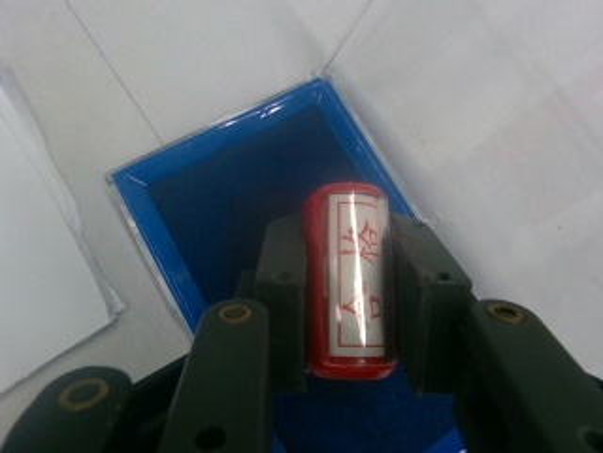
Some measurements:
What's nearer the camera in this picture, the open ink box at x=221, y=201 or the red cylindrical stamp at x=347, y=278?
red cylindrical stamp

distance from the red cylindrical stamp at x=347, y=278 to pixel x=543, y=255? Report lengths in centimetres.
11.3

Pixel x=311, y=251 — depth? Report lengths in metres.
0.092

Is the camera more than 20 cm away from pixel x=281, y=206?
no

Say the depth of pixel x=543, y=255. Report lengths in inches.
6.3

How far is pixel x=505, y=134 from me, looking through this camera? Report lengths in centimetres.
17.1

